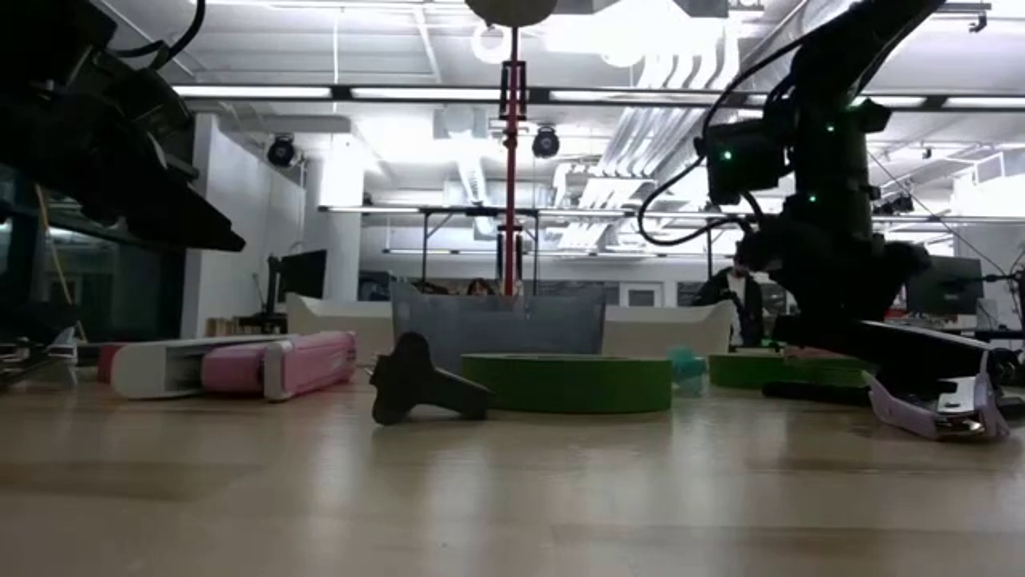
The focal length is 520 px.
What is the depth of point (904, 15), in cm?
43.9
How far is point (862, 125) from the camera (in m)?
0.456
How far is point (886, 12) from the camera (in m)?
0.444
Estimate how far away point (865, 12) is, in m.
0.452
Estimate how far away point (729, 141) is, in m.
0.487
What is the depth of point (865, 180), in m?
0.442
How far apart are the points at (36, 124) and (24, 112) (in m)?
0.011
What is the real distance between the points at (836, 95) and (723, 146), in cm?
9.7
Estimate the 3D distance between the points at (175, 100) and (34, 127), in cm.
8.8
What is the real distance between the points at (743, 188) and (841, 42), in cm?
14.0
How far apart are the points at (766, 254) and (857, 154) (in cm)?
12.9
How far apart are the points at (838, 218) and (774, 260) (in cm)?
8.2
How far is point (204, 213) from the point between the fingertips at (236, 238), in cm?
3.9
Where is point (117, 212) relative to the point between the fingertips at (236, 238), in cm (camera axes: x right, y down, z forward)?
-4.7, -1.1, -6.2
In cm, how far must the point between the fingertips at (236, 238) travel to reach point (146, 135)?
9.2
